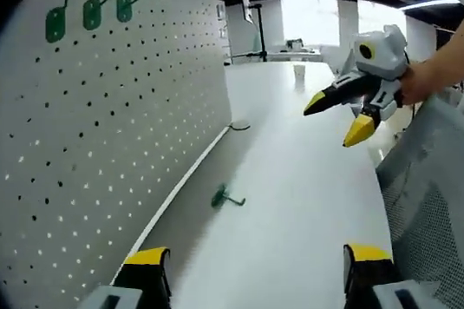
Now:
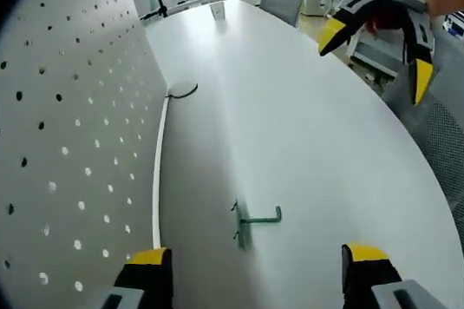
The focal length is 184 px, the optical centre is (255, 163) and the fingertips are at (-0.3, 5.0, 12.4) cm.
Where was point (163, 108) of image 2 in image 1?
[220, 133]
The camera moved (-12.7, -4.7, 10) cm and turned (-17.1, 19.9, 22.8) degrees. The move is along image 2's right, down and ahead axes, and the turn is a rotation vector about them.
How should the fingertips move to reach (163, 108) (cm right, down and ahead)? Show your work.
Match in image 1: (220, 133)
Lens distortion: too large to triangulate
Estimated depth ≈ 26.4 cm
Right of the camera ≈ -15.0 cm
Down from the camera ≈ -8.9 cm
Offset = (right, down, depth) − fingertips = (-15.0, -8.9, 26.4) − (-0.3, 5.0, 12.4) = (-14.7, -13.9, 14.0) cm
Would the fingertips close on that exact spot? no
